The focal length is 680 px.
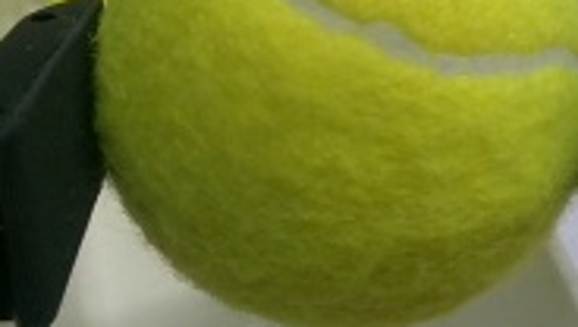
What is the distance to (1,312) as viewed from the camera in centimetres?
8.4

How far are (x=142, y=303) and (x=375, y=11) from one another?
15.2 centimetres

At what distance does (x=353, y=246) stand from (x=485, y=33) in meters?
0.03

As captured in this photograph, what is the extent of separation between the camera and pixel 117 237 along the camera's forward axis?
212 millimetres

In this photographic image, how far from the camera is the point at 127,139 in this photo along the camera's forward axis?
0.09 m

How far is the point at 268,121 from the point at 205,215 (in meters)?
0.02

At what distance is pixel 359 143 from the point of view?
2.95 inches

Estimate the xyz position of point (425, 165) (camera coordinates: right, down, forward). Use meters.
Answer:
(0.015, 0.000, 0.075)

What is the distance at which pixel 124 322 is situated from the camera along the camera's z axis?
7.96 inches

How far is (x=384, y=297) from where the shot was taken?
0.275ft

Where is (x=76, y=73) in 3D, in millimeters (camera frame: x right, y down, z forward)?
(-29, -12, 92)

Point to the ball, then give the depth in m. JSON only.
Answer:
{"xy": [350, 89], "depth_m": 0.074}

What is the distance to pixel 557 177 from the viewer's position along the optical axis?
84 mm

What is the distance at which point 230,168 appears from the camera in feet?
0.26
